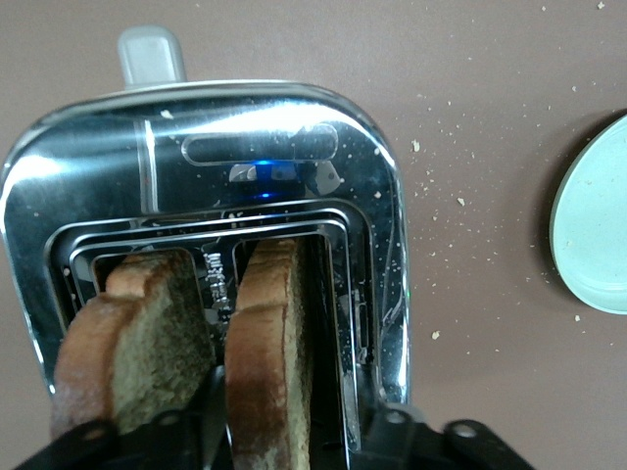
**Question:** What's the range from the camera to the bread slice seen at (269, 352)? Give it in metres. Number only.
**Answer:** 0.117

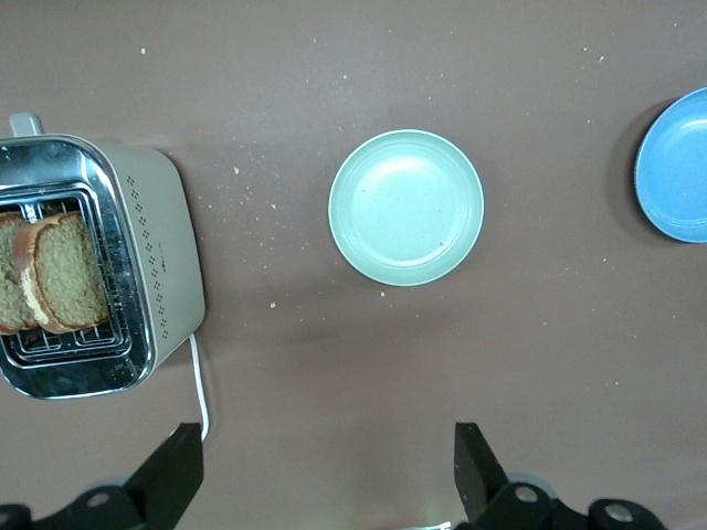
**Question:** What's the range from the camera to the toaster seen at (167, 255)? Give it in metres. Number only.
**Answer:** 0.466

